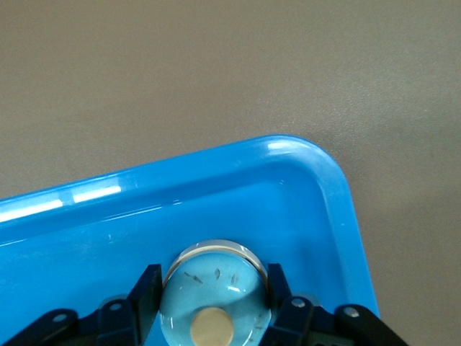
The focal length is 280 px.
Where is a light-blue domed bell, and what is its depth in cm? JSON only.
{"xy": [217, 311], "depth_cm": 12.8}
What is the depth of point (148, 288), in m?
0.131
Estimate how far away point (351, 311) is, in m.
0.103
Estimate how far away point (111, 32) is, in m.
0.173
